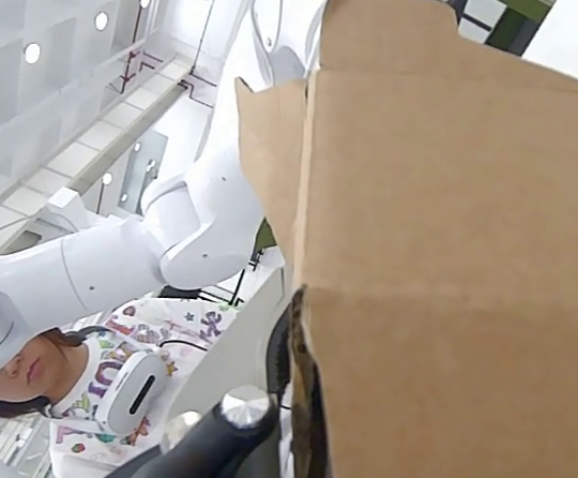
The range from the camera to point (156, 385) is 0.91 m.
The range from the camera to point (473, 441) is 0.06 m.
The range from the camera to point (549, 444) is 0.06 m.
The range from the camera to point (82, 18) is 5.79 m.
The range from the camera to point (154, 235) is 0.55 m.
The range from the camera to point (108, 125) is 6.21 m.
